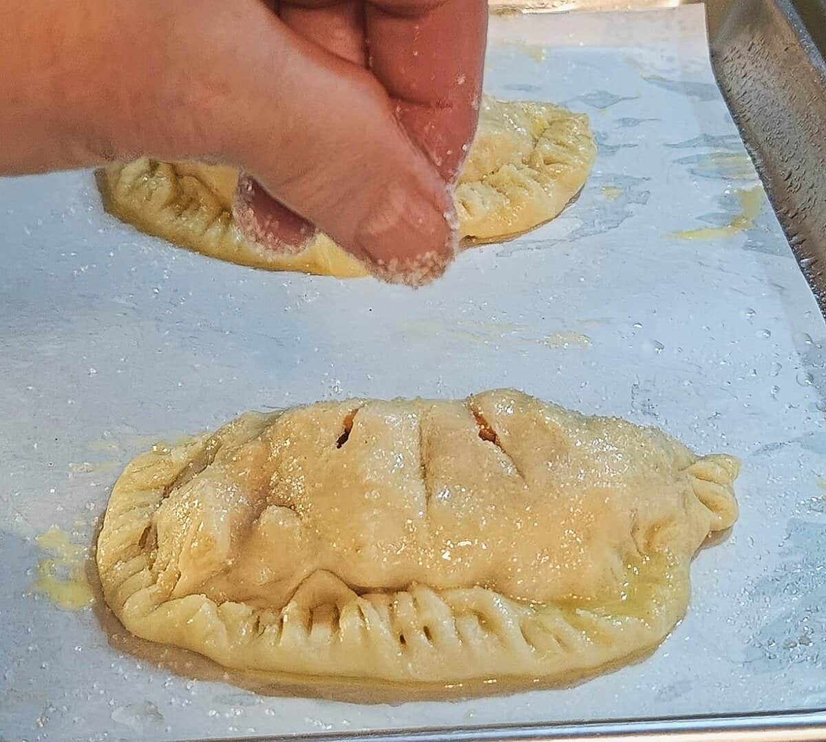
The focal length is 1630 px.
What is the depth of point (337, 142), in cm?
27.9
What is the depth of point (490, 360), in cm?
42.9
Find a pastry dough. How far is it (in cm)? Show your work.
Position in the image: (414, 539)
Edge pixels: (102, 548), (731, 524)
Size in pixels = sqrt((731 - 102)^2 + (548 - 524)^2) = 629 px
Real size ≈ 13.5 cm
Distance from the camera = focal length * real size / size in pixels = 1630 * 13.5 / 629 = 35.0 cm
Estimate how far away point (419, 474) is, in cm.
35.3
